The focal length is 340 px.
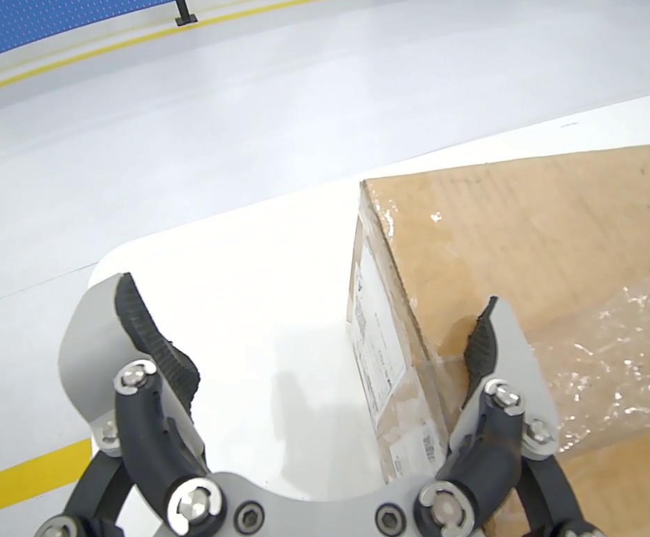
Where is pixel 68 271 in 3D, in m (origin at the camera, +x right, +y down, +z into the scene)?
(-0.909, 0.009, 1.131)

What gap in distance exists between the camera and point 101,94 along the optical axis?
1.762m

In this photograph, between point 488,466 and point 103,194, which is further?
point 103,194

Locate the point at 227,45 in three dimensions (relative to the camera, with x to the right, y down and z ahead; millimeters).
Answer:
(-577, -1318, 1980)

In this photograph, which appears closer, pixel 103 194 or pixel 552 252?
pixel 552 252

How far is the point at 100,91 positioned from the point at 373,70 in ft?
4.851

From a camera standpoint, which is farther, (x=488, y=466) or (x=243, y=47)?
(x=243, y=47)

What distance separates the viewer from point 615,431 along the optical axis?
11.0 cm

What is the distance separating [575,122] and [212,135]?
1.422 meters

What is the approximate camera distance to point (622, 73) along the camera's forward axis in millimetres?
1734

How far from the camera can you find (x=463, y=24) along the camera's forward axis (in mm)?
2014

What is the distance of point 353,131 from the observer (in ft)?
4.909

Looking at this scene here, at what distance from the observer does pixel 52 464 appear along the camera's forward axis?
0.792 metres

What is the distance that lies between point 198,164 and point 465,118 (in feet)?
3.932

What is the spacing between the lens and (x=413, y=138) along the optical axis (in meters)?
1.462

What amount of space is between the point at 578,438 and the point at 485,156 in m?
0.387

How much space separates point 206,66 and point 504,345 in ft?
7.262

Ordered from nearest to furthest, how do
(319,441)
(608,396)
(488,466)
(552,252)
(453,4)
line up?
(488,466) < (608,396) < (552,252) < (319,441) < (453,4)

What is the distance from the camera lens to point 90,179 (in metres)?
1.392

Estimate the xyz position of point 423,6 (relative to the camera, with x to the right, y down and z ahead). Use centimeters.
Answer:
(63.4, -168.0, 216.3)

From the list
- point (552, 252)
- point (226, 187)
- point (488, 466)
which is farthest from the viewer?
point (226, 187)

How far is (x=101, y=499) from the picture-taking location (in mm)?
71

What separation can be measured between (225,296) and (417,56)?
1.992 metres
